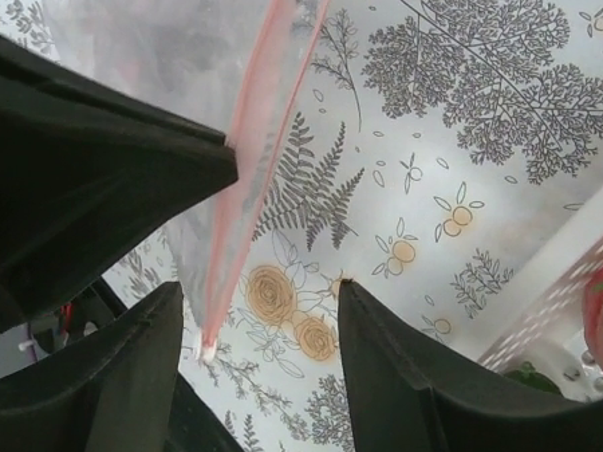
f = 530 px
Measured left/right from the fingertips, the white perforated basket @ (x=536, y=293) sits 8.5 cm to the right.
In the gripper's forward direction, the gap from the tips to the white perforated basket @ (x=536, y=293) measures 0.7 cm.
